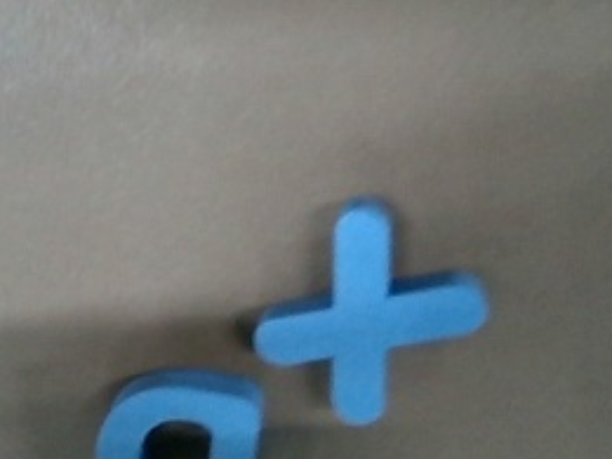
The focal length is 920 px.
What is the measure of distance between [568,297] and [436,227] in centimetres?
2.5

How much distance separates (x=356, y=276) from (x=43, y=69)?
6.4 centimetres

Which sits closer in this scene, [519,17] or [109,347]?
[519,17]

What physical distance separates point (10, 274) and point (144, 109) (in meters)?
0.041

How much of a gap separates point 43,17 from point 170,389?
0.226 feet

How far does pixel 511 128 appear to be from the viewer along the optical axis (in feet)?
0.502

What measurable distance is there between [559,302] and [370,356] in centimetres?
3.3

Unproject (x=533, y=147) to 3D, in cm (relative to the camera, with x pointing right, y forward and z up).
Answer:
(3.7, 15.4, 1.4)

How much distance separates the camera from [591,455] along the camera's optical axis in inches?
6.70

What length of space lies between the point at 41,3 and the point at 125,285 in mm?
52

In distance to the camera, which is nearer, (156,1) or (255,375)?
(156,1)

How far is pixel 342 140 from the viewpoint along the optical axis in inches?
6.09

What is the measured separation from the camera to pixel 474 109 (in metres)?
0.152

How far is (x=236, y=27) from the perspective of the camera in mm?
149

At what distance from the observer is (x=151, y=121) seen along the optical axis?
0.155 meters

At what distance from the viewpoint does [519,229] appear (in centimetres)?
15.8

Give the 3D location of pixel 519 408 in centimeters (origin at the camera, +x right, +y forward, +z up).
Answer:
(3.7, 16.8, -3.1)

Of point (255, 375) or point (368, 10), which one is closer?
point (368, 10)

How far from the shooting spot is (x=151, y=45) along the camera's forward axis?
0.151 metres

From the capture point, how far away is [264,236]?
0.160 meters

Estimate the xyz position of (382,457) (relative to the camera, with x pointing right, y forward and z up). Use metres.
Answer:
(0.013, 0.172, -0.041)
